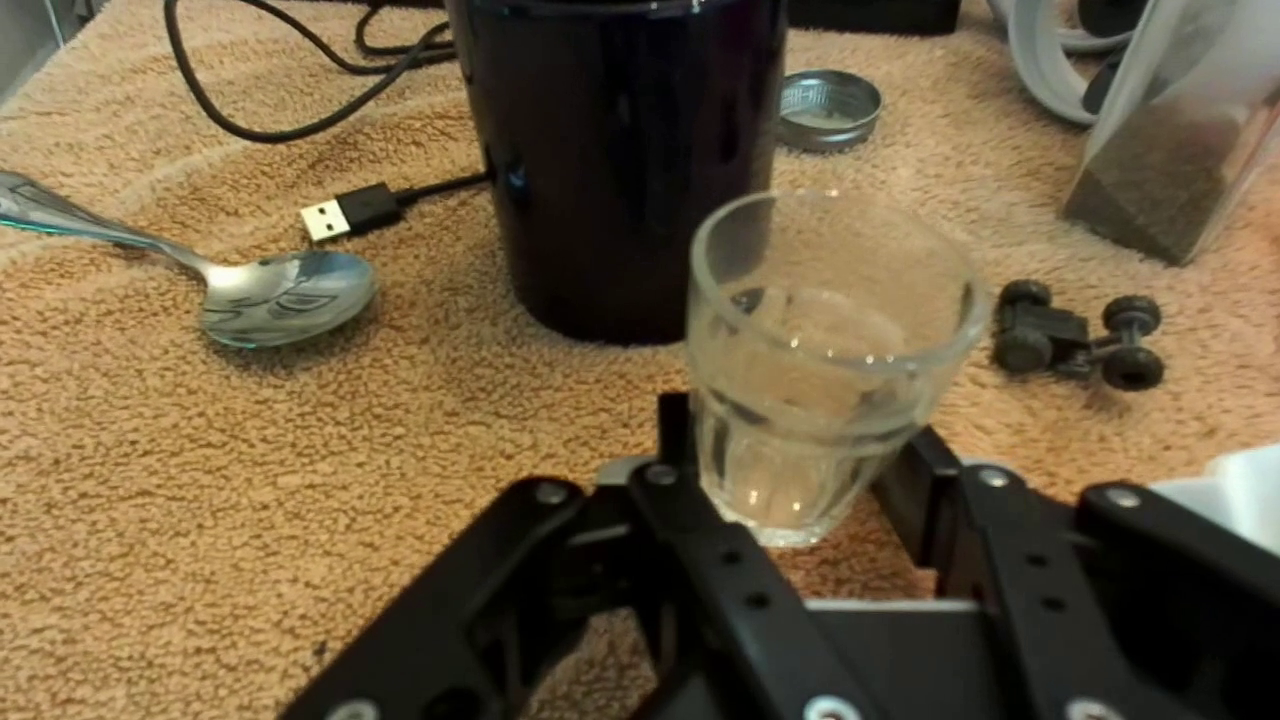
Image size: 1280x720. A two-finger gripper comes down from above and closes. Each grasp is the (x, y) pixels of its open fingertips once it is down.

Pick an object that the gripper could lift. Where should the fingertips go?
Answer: [[958, 336], [1183, 355]]

